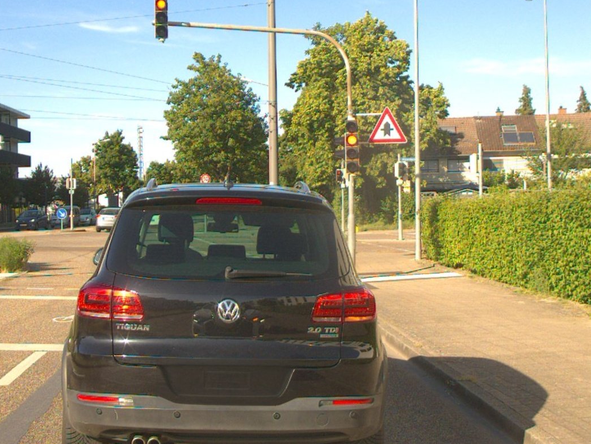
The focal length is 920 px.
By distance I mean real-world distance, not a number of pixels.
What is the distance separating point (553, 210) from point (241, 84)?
53.2 metres

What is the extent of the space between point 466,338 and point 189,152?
5786 centimetres

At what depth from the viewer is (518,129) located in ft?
248

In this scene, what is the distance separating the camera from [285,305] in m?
4.74

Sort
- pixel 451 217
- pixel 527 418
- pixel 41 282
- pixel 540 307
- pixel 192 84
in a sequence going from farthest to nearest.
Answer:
1. pixel 192 84
2. pixel 451 217
3. pixel 41 282
4. pixel 540 307
5. pixel 527 418

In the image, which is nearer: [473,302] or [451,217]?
[473,302]

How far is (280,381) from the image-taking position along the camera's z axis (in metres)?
4.73

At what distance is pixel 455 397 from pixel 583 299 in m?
6.48

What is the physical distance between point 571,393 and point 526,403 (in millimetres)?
526

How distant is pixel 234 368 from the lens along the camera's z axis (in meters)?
4.59

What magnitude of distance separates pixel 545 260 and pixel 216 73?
5284cm

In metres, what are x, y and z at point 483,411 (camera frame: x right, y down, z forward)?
(1.45, 1.40, 7.22)

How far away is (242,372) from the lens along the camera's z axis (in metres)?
4.75

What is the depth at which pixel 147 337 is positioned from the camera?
462 centimetres

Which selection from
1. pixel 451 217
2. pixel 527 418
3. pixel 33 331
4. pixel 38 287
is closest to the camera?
pixel 527 418

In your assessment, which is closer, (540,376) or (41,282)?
(540,376)

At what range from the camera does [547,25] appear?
3209cm

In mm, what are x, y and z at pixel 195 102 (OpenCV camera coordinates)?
(-7375, -8364, 66626)

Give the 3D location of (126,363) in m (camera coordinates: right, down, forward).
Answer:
(-0.85, 0.68, 4.60)

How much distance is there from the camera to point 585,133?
6383 cm

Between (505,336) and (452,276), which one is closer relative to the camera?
(505,336)

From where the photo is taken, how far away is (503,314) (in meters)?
12.5

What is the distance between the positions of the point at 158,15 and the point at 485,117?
6181 centimetres
